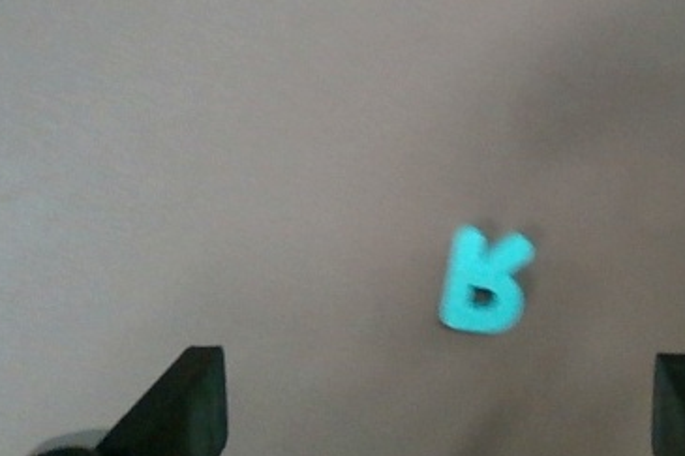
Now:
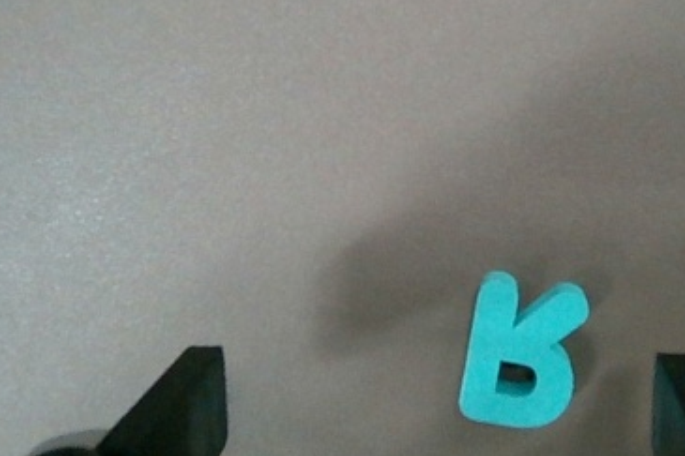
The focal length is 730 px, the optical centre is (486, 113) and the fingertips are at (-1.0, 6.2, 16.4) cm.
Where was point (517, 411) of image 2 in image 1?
[483, 321]
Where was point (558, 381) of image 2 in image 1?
[513, 300]
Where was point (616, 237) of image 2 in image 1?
[554, 198]
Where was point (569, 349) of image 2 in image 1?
[520, 278]
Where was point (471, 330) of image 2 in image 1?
[447, 265]
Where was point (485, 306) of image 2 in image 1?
[457, 249]
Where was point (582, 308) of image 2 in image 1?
[530, 249]
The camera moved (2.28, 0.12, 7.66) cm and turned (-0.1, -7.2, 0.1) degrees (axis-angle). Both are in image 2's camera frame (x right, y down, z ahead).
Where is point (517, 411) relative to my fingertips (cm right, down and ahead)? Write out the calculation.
Same point in image 1: (483, 321)
Lens distortion: small
Corrected for the turn = (483, 321) rotated by (0.1, 7.2, -0.1) degrees = (576, 321)
Shift in y = 321 − 411 = -90 px
Pixels from centre = 321 − 113 = 208 px
Depth = (focal length × move down − pixels from centre × move ahead) / shift = (730 × 0.12 − 208 × 7.66) / (-90) = (87.6 − 1593.28) / (-90) = -1505.68 / (-90) = 16.7 cm
Right of the camera = (x − centre x) × depth / focal length = (517 − 486) × 16.7 / 730 = 0.7 cm
Down from the camera = (y − centre y) × depth / focal length = (411 − 113) × 16.7 / 730 = 6.8 cm
From the fingertips = (right, down, depth) − fingertips = (0.7, 6.8, 16.7) − (-1.0, 6.2, 16.4) = (1.7, 0.6, 0.3) cm
Would the fingertips close on that exact spot? yes
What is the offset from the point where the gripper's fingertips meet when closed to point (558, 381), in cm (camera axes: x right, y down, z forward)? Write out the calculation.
Same point in image 1: (513, 300)
Lens distortion: small
Corrected for the turn = (513, 300) rotated by (0.1, 7.2, -0.1) degrees = (606, 301)
Shift in y = 301 − 381 = -80 px
Pixels from centre = 301 − 113 = 188 px
Depth = (focal length × move down − pixels from centre × move ahead) / shift = (730 × 0.12 − 188 × 7.66) / (-80) = (87.6 − 1440.08) / (-80) = -1352.48 / (-80) = 16.9 cm
Right of the camera = (x − centre x) × depth / focal length = (558 − 486) × 16.9 / 730 = 1.7 cm
Down from the camera = (y − centre y) × depth / focal length = (381 − 113) × 16.9 / 730 = 6.2 cm
From the fingertips = (right, down, depth) − fingertips = (1.7, 6.2, 16.9) − (-1.0, 6.2, 16.4) = (2.7, 0.0, 0.5) cm
Would the fingertips close on that exact spot? maybe
